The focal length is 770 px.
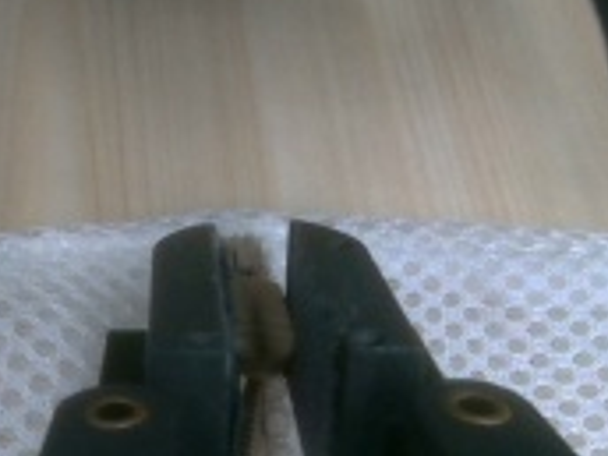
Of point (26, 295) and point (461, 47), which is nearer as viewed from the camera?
point (26, 295)

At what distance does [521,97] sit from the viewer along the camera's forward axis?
0.16 metres

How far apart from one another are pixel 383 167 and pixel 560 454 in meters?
0.09

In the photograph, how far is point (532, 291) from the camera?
14.0cm

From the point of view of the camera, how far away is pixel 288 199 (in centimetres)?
13.9

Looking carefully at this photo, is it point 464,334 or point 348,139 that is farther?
point 348,139

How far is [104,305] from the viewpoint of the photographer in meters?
0.10

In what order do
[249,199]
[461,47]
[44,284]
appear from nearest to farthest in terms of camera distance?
[44,284], [249,199], [461,47]

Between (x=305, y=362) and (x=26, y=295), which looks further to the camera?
(x=26, y=295)

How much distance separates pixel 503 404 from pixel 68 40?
10.9 centimetres

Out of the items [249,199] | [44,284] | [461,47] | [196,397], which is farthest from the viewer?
[461,47]

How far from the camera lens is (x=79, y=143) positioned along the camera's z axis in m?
0.14

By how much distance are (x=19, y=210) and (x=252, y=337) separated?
0.06 metres

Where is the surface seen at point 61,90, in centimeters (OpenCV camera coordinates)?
(-4.5, -2.6, 13.9)

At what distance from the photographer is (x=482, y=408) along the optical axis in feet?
0.24

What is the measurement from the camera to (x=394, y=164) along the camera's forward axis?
0.15 metres

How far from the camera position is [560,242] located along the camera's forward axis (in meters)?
0.14

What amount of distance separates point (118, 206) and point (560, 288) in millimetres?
78

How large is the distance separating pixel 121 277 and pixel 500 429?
63 mm

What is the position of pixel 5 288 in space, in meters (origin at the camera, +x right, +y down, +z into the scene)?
(-0.048, 0.010, 0.119)

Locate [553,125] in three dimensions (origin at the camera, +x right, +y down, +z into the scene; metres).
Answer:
(0.047, -0.020, 0.158)

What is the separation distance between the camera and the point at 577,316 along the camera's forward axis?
13.8cm

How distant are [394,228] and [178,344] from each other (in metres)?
0.07
